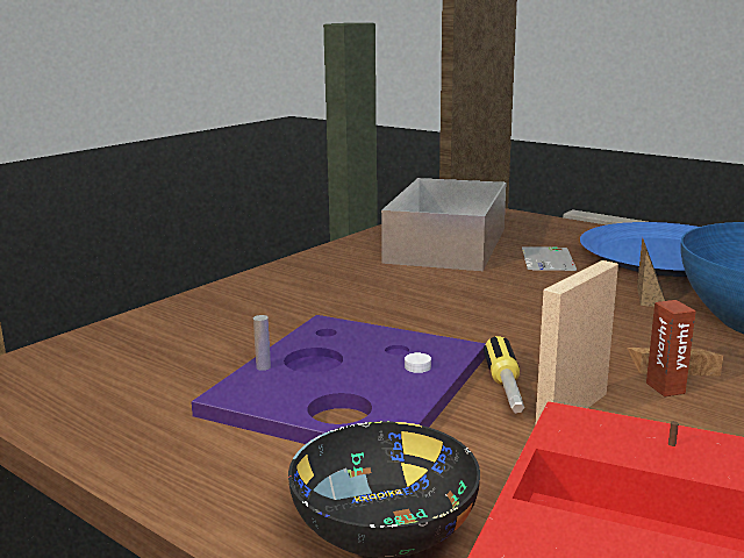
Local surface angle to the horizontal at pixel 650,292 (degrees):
90 deg
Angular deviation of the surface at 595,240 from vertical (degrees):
61 deg
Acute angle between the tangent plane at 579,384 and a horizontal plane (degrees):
90 deg
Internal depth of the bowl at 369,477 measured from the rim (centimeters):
3.2 centimeters
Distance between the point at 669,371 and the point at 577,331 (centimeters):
10.1 centimeters
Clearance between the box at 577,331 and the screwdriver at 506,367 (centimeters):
1.2 centimeters
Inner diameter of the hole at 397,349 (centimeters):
2.0 centimeters
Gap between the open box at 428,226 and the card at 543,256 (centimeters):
3.2 centimeters
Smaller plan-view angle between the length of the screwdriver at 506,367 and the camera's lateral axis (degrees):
90 deg
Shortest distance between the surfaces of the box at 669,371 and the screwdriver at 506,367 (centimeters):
9.8 centimeters
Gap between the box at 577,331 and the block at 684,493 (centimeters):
5.0 centimeters
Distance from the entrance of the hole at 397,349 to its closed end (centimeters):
0.4 centimeters
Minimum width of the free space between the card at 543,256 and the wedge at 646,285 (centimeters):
7.6 centimeters
